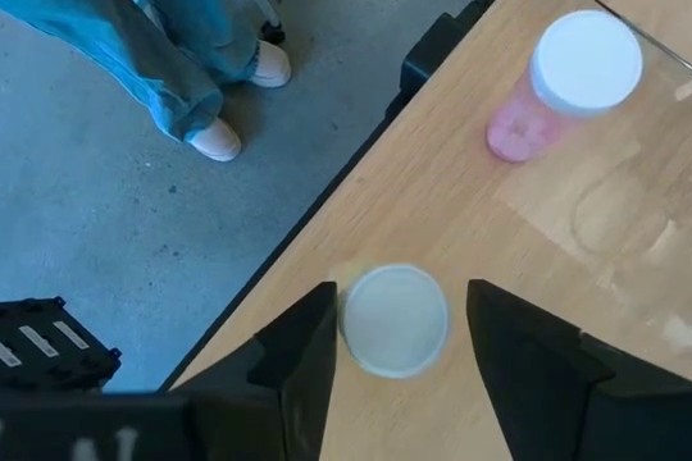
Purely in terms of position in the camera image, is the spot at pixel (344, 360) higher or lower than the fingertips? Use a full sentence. In the camera image, the spot at pixel (344, 360) appears lower than the fingertips.
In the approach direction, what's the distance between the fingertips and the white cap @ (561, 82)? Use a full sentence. Projected onto the approach axis, the distance from the fingertips to the white cap @ (561, 82) comes to 0.9 cm.
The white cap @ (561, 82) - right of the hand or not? yes
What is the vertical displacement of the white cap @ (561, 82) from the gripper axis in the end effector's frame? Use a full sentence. In the tool frame, the white cap @ (561, 82)'s up/down displacement from the approach line is 5.3 cm up.
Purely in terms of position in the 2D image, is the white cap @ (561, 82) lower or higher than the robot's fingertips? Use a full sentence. The white cap @ (561, 82) is higher in the 2D image.
